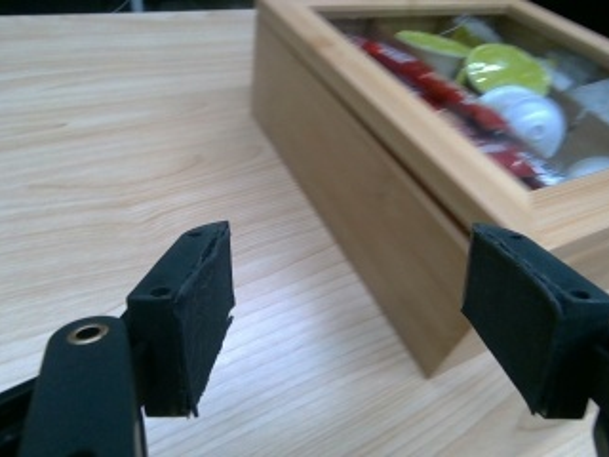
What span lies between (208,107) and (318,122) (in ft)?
0.409

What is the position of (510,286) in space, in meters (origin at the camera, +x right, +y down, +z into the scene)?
(0.040, 0.011, 0.080)

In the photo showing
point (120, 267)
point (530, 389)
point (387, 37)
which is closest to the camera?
point (530, 389)

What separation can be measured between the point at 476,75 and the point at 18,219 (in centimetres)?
27.2

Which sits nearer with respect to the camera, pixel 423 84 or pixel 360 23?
pixel 423 84

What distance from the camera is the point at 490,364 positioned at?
199 millimetres

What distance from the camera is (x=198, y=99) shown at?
12.60 inches

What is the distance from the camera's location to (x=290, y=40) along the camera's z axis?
232mm

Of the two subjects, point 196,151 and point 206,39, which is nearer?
point 196,151

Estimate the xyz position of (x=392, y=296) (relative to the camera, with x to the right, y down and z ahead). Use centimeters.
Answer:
(4.3, 3.3, 19.9)

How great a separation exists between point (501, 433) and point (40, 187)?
26.8cm

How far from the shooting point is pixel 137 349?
0.068 metres

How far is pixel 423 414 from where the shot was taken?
17.9cm

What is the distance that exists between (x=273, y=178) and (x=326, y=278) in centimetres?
8.4

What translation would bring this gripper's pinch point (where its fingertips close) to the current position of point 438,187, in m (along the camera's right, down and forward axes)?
(0.039, -0.023, 0.042)

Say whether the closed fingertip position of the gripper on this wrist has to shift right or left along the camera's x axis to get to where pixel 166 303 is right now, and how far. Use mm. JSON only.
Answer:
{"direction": "left", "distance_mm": 34}

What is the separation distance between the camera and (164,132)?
0.938ft

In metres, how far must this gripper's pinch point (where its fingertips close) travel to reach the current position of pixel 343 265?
0.117

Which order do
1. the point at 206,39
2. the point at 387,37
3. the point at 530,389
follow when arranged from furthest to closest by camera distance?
the point at 206,39
the point at 387,37
the point at 530,389

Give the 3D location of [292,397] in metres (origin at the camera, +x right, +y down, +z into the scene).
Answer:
(-0.005, 0.072, 0.176)

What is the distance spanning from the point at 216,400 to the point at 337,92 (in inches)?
5.94

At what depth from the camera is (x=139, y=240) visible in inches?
8.69

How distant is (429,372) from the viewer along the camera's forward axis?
18.6 centimetres

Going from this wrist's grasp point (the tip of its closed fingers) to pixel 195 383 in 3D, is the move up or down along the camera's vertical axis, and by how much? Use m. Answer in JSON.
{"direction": "down", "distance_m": 0.020}

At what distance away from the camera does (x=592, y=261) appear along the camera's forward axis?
0.170 meters

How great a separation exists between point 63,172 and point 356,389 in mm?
207
